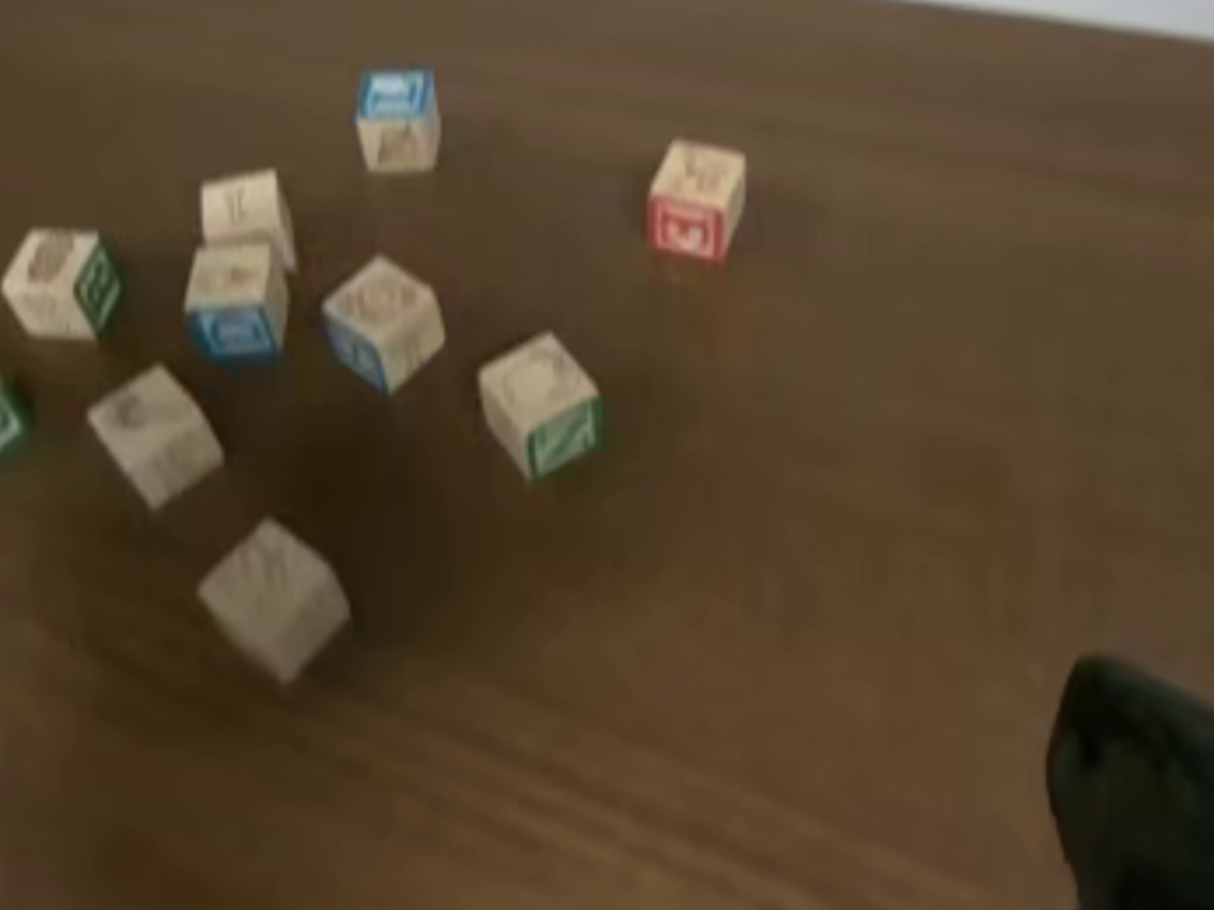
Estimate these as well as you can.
**Question:** Approaching the red-faced cube seen at column 701, row 176 to sweep it over to the pale block seen at column 274, row 596: come at it from the right or left, in camera terms?
**Answer:** right

**Question:** Camera's view: is leftward or rightward the way to push the red-faced cube seen at column 701, row 176 so it ends up touching the pale block seen at column 274, row 596?
**Answer:** leftward

